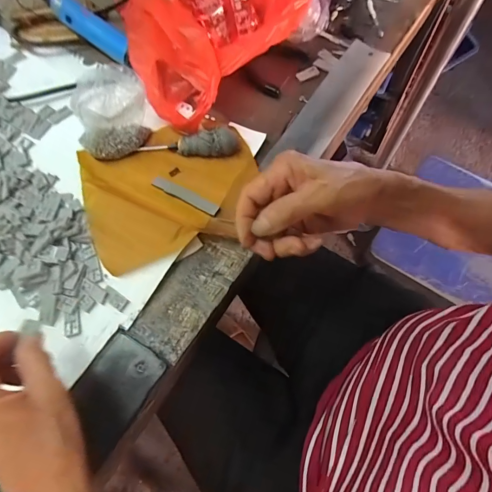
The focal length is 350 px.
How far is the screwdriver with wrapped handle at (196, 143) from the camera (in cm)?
39.9
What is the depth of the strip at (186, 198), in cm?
38.3
